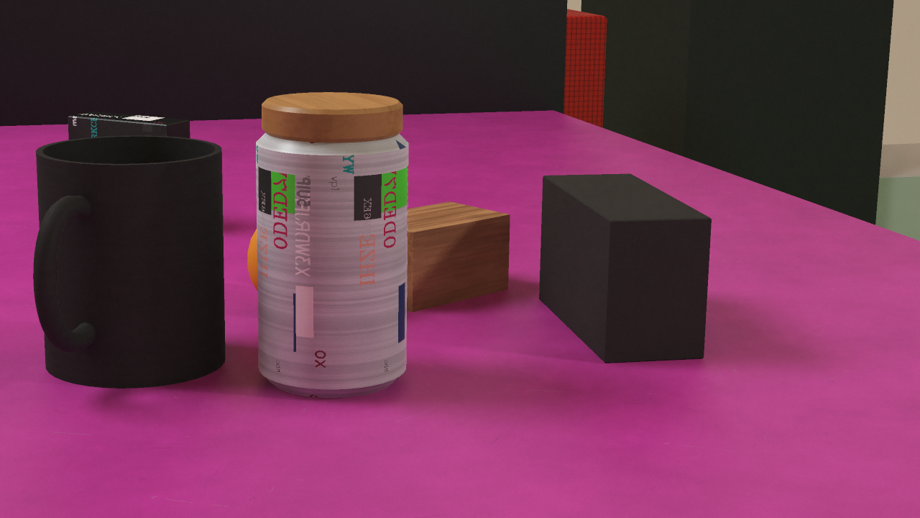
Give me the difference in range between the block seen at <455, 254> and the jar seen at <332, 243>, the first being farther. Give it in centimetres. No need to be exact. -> That's about 19 cm.
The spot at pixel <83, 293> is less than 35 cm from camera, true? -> no
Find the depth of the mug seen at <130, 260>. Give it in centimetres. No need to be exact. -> Around 72 cm.
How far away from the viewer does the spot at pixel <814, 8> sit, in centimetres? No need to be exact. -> 308 cm or so.
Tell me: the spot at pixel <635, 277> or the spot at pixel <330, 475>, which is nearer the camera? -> I'd say the spot at pixel <330, 475>.
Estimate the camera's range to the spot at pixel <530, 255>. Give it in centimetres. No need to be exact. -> 102 cm.
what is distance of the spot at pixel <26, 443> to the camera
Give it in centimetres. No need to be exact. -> That's 66 cm.
